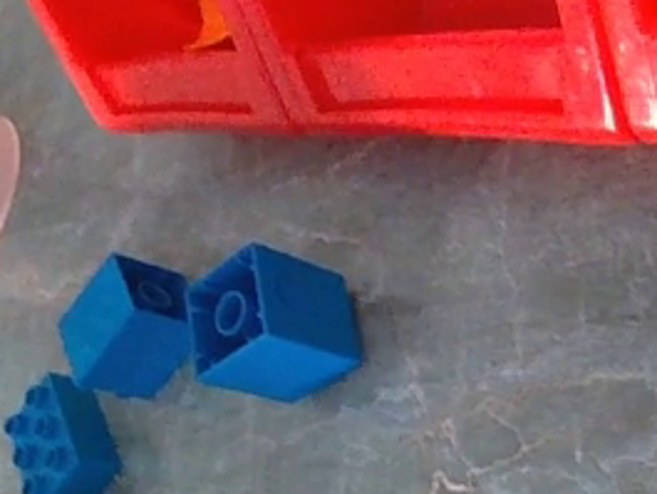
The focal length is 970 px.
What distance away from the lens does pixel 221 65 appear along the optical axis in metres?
0.328

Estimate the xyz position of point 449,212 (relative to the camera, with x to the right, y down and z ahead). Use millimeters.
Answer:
(37, -10, 294)

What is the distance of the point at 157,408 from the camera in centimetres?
37.2

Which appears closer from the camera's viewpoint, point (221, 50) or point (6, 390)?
point (221, 50)

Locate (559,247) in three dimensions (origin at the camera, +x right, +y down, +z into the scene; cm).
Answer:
(6.3, 0.0, 26.2)

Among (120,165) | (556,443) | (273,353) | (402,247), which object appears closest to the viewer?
(556,443)

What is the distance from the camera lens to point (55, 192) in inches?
18.75

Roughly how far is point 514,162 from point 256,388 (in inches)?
4.05

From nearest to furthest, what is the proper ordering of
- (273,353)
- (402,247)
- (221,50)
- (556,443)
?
(556,443) → (273,353) → (402,247) → (221,50)

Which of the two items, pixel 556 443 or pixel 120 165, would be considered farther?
pixel 120 165

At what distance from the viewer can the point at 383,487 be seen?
282mm

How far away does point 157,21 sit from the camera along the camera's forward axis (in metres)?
0.399

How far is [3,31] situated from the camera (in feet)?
1.885

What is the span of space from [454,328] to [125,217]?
19.4 centimetres

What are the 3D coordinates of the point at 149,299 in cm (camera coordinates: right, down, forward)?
(-6.3, 1.9, 36.2)

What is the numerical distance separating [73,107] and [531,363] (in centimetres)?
30.6

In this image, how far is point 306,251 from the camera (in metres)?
0.337

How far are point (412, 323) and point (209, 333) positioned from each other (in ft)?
0.198

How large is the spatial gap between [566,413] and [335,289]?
9.0cm

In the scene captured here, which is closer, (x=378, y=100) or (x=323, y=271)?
(x=378, y=100)

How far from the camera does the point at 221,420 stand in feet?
1.124

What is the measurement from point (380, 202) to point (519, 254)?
0.201 ft

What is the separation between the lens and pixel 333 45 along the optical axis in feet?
0.943
